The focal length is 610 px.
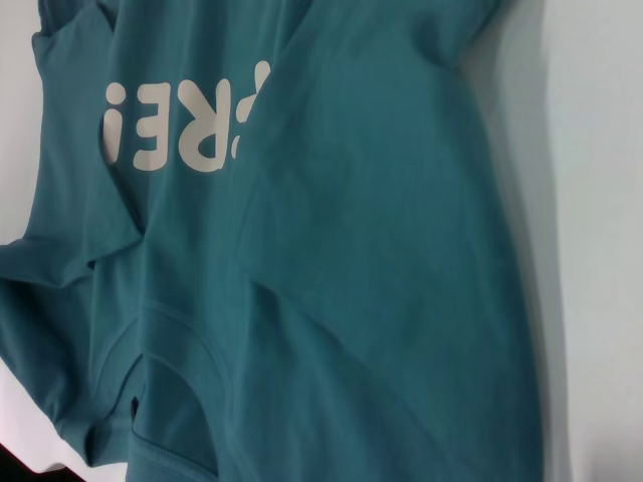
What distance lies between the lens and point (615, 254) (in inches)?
8.24

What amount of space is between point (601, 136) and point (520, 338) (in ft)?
0.253

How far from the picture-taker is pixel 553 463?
0.732 feet

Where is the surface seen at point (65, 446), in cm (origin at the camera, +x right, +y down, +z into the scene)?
(-20.8, 16.2, 49.1)

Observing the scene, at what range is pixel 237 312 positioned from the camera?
317 millimetres

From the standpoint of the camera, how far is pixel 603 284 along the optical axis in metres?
0.212

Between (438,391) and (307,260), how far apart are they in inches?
3.30

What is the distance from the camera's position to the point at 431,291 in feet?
0.790

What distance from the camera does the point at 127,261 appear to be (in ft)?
1.343

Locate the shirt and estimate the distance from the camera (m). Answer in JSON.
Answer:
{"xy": [352, 251], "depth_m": 0.266}

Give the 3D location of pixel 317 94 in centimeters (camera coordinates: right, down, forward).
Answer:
(-0.4, -6.9, 28.3)

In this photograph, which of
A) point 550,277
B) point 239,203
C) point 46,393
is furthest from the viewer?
point 46,393

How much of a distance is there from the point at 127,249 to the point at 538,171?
0.282 m

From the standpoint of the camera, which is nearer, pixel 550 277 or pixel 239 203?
pixel 550 277

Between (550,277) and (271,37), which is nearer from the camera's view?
(550,277)

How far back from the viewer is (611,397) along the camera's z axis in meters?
0.210

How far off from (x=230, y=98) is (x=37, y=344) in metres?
0.252

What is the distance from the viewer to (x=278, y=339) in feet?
0.960
